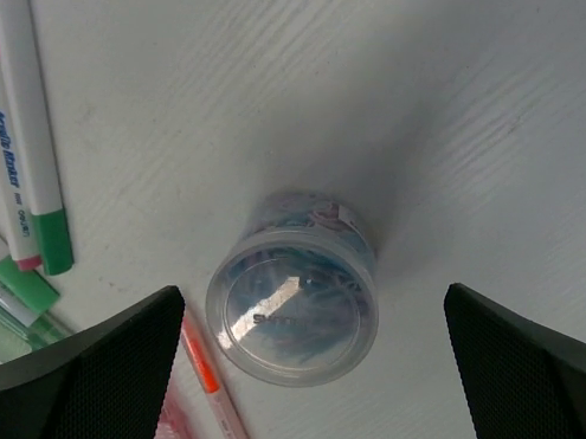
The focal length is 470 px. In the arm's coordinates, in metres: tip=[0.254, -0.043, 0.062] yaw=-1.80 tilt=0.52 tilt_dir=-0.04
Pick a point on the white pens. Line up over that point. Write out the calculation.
White pens: pixel (29, 129)
Where the gripper would land: (316, 276)
Error right in the image ≈ -0.124 m
Error up in the image ≈ 0.041 m
Image right, in the arm's axes = (cos(yaw), sin(yaw)) = (cos(-1.80), sin(-1.80)) = (-0.227, -0.974)
Image up, in the arm's axes = (-sin(yaw), cos(yaw)) = (0.974, -0.227)
Move = error right × image right + error up × image up = -0.124 × (-0.227, -0.974) + 0.041 × (0.974, -0.227) = (0.068, 0.111) m
Target = tip + move = (0.254, -0.043) + (0.068, 0.111) = (0.322, 0.068) m
Length of the move = √(0.068² + 0.111²) = 0.130 m
Lined up before the move (within 0.02 m)? 0.130 ≥ 0.02, so no
